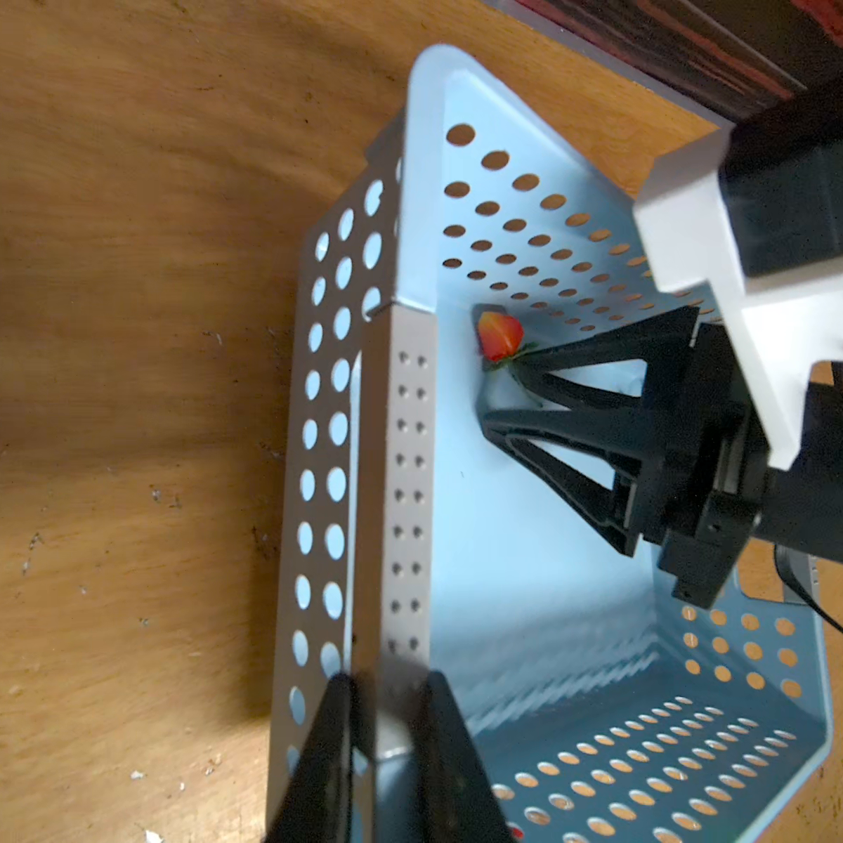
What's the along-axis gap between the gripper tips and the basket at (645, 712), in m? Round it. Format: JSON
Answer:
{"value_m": 0.09}
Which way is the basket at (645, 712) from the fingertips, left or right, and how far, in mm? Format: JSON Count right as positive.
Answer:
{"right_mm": 139}
